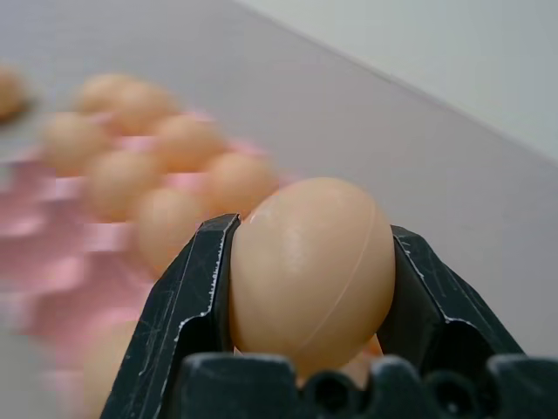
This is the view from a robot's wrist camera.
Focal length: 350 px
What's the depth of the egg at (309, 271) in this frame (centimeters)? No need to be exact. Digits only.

7

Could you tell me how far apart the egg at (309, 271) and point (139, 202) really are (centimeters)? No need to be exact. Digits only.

12

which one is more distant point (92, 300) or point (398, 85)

point (398, 85)

